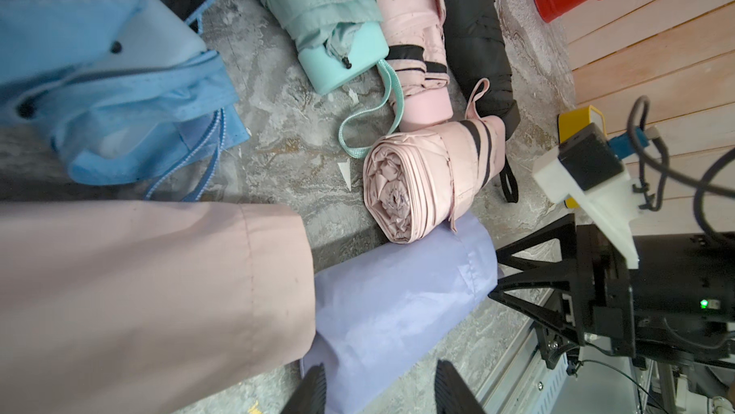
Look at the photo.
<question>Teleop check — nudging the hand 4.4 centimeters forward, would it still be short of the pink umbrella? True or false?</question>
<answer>True</answer>
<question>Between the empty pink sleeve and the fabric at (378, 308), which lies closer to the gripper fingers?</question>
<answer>The fabric</answer>
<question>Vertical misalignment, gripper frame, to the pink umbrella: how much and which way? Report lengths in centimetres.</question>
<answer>Up: 3.4 centimeters</answer>
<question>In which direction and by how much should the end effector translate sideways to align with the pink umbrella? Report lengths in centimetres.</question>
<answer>Right: 2.3 centimeters</answer>
